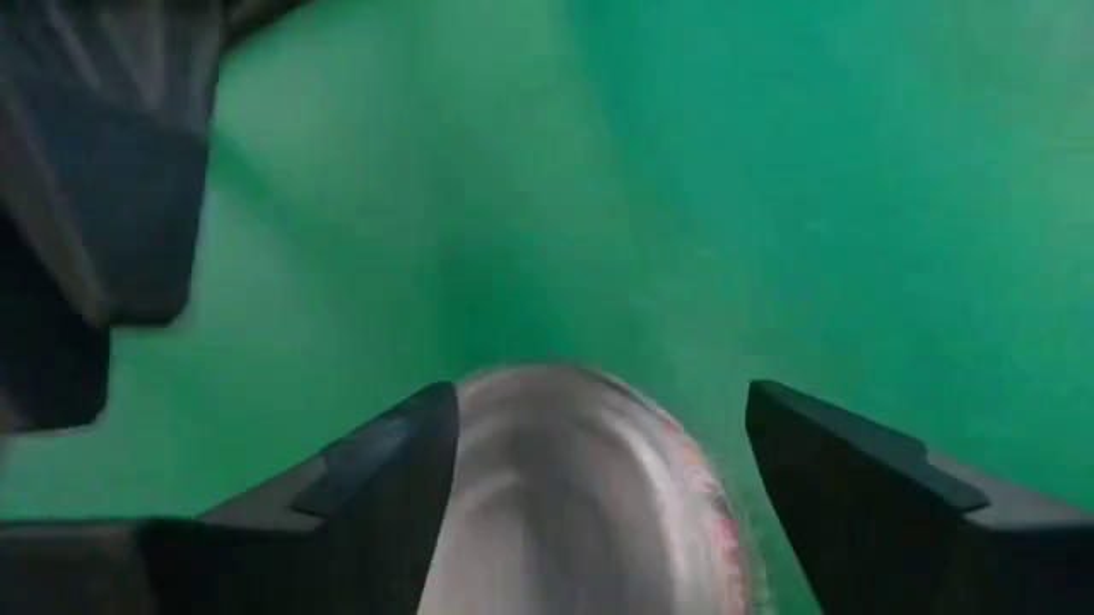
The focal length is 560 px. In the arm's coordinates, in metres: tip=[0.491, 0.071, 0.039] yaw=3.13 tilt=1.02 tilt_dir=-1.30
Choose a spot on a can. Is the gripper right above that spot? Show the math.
Can: at (590, 528)
Where the gripper would land: (655, 455)
Gap right in the image ≈ -0.017 m
Gap up in the image ≈ -0.015 m
Image right, in the arm's axes = (cos(yaw), sin(yaw)) = (cos(3.13), sin(3.13)) = (-1.000, 0.012)
Image up, in the arm's axes = (-sin(yaw), cos(yaw)) = (-0.012, -1.000)
Move = gap right × image right + gap up × image up = -0.017 × (-1.000, 0.012) + (-0.015) × (-0.012, -1.000) = (0.017, 0.015) m
Goal = tip + move = (0.491, 0.071) + (0.017, 0.015) = (0.508, 0.086) m
Distance to move = √(0.017² + 0.015²) = 0.023 m
Lined up (within 0.02 m)? 0.023 ≥ 0.02, so no
